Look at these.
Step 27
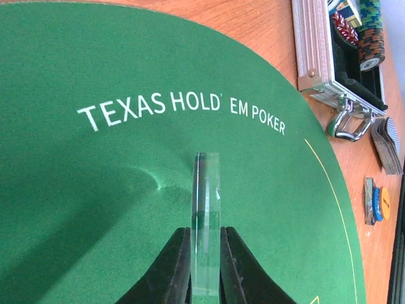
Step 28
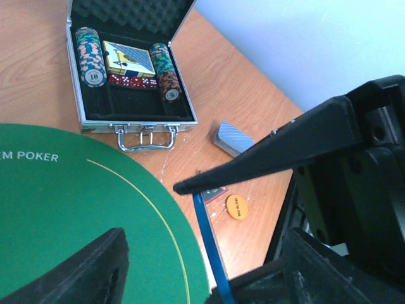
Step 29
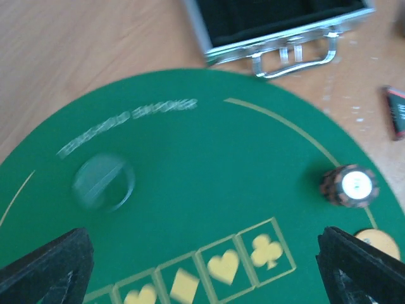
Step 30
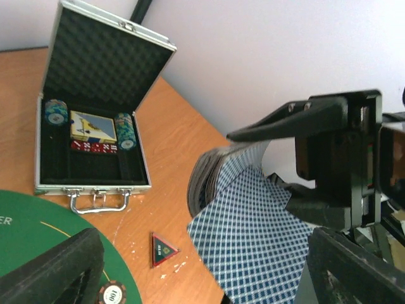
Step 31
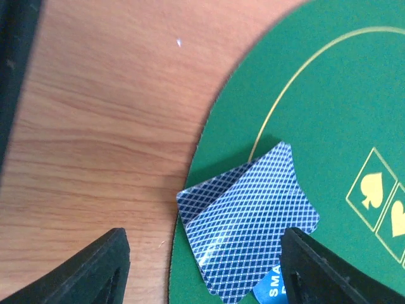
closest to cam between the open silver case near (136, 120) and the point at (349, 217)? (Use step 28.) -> The point at (349, 217) is closer to the camera.
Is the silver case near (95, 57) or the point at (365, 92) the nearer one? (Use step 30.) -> The point at (365, 92) is closest.
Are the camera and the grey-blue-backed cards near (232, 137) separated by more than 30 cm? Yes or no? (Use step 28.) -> Yes
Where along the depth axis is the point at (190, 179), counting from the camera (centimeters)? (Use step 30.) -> I'd estimate 14 cm.
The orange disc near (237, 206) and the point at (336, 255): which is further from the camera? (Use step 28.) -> The orange disc near (237, 206), I'd say.
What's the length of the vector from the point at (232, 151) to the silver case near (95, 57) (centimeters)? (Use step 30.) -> roughly 42 cm
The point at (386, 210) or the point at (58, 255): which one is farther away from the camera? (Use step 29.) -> The point at (386, 210) is deeper.
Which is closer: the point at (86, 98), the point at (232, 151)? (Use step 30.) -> Going with the point at (232, 151).
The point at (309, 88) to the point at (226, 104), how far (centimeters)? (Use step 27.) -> It comes to 12 cm.
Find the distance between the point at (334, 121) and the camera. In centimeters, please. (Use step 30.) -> I'd estimate 16 cm.
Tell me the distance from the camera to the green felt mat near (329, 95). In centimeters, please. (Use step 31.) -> Close to 19 cm.
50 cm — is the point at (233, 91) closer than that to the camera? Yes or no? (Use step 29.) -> Yes
